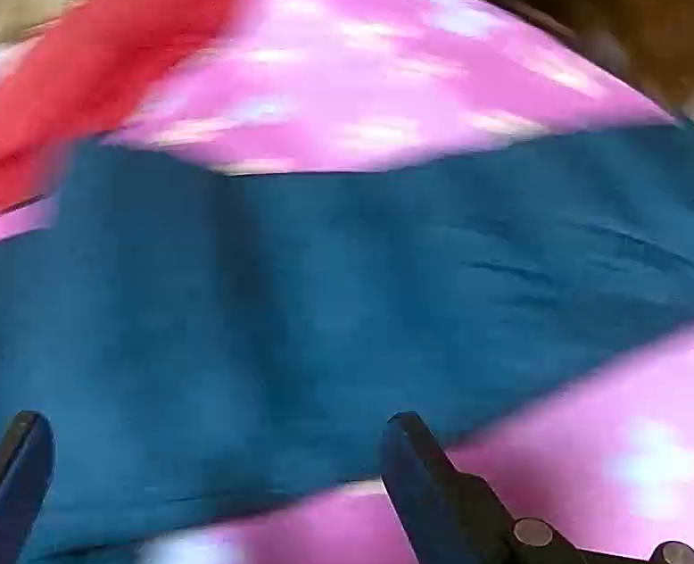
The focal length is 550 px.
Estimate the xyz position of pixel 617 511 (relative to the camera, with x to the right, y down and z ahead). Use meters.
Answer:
(0.119, 0.093, 0.198)

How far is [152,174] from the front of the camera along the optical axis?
0.25m

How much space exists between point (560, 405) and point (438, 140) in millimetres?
200

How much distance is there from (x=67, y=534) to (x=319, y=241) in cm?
17.5

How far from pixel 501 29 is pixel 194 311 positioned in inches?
14.64

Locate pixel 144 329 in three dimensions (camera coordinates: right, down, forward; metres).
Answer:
(-0.081, 0.020, 0.210)

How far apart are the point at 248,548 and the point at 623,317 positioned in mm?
196

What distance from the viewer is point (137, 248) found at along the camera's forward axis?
0.23 m

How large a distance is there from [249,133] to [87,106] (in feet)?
0.56

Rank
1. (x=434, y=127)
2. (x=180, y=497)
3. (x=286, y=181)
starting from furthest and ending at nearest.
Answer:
(x=434, y=127), (x=286, y=181), (x=180, y=497)

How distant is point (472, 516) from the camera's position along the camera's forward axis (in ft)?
0.27

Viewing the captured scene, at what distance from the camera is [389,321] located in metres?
0.24

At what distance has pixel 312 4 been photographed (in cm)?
49.7

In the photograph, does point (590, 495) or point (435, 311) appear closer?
point (590, 495)

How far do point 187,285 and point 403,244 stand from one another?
10.5 cm

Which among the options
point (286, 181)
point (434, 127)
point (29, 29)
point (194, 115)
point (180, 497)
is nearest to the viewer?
point (180, 497)

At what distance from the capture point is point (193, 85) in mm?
485

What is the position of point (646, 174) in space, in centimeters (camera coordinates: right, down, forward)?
(17.1, -5.7, 27.1)

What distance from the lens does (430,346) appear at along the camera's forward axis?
0.24 meters

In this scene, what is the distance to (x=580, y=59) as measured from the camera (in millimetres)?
396

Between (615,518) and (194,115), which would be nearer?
(615,518)

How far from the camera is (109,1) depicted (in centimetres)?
50.6

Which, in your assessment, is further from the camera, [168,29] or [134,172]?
[168,29]
